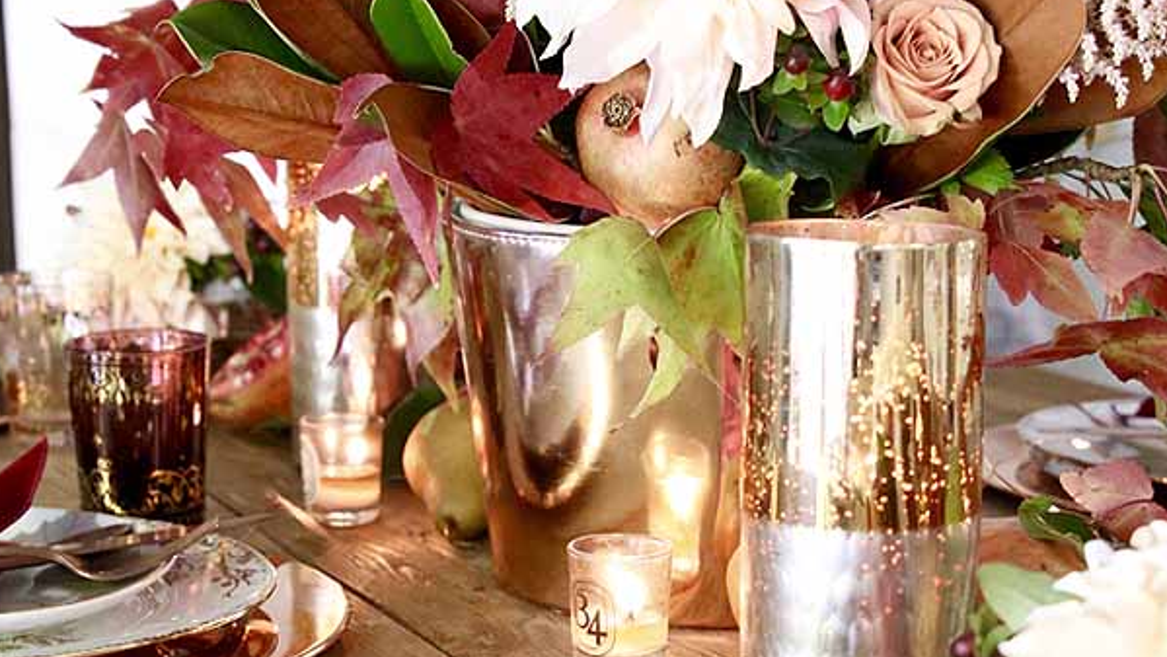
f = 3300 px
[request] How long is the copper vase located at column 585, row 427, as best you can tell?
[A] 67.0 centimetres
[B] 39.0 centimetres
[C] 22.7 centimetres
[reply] C
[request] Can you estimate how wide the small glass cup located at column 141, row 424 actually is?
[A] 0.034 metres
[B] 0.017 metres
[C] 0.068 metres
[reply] C
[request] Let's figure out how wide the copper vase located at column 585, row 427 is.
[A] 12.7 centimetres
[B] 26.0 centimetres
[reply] A
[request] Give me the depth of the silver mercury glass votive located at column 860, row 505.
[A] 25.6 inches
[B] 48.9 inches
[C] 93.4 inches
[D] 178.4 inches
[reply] B
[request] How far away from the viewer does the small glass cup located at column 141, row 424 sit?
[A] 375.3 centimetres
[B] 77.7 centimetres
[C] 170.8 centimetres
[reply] C
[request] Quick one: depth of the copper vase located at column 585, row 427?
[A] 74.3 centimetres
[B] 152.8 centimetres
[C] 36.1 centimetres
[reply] B
